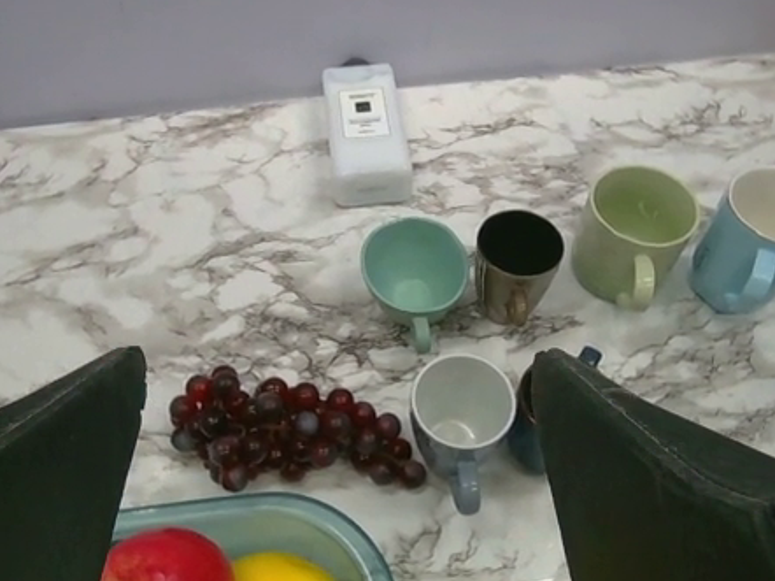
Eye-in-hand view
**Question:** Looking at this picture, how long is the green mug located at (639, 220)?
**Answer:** around 11.6 cm

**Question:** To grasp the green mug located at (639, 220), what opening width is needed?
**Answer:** 8.0 cm or so.

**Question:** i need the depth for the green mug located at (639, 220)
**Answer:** The depth is 60.6 cm.

